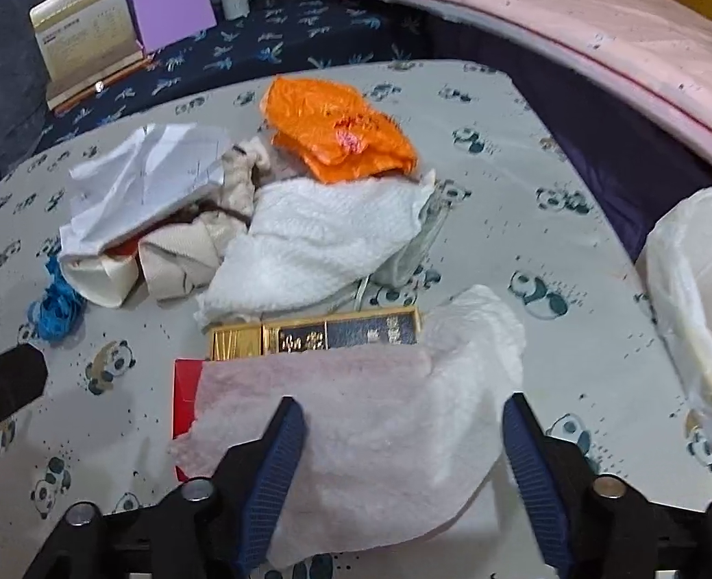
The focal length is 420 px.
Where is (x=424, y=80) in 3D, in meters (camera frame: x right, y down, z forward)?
(0.061, -0.199, 0.367)

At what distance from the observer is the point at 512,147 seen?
280mm

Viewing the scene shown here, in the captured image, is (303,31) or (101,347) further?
(303,31)

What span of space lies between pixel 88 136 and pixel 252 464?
0.51 metres

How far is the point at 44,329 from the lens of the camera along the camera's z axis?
0.20 metres

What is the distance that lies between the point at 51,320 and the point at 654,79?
500mm

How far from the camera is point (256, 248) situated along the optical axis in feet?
0.71

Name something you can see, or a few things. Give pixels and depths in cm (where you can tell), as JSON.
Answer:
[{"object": "pale pink tissue", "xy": [389, 430]}, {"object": "red packet", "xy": [185, 403], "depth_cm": 13.6}, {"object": "gold-and-black box", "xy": [321, 336], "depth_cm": 17.7}, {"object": "pink ledge", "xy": [643, 38], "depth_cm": 38.4}]

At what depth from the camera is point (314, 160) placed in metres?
0.24

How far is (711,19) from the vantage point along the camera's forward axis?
1.843 ft

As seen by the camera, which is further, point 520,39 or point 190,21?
point 190,21

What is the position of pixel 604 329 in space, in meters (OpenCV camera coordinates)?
(0.116, 0.019, 0.176)

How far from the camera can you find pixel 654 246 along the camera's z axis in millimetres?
182

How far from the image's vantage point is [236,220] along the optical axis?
229mm

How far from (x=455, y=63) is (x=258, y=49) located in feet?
1.19

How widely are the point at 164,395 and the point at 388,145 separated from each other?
0.19 metres

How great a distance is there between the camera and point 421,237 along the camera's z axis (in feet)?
0.75

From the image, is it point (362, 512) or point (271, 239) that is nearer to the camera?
point (362, 512)
